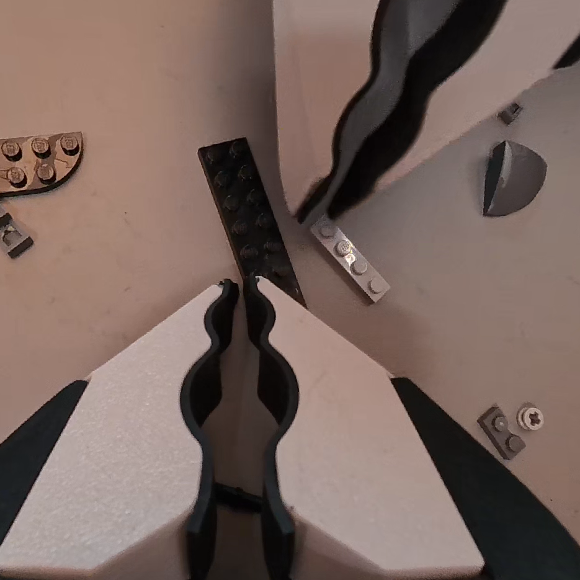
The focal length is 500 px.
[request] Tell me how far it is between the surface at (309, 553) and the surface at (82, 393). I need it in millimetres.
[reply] roughly 49 millimetres
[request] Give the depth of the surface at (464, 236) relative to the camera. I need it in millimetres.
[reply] roughly 185 millimetres
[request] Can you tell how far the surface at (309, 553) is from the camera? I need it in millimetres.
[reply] roughly 66 millimetres
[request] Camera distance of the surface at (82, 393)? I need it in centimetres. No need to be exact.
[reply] roughly 9 centimetres
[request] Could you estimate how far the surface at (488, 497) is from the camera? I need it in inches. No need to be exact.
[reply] roughly 3 inches
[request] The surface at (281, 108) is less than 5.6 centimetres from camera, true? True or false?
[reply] false
